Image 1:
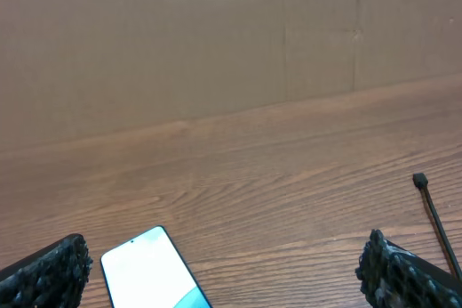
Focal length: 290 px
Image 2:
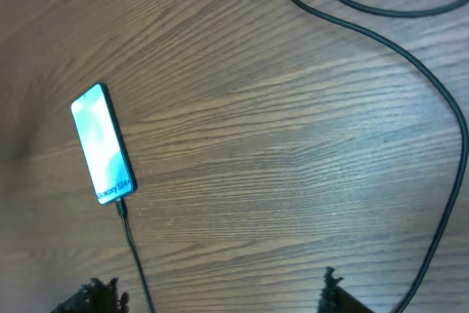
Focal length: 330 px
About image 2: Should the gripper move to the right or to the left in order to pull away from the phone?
Right.
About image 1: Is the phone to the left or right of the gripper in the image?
Left.
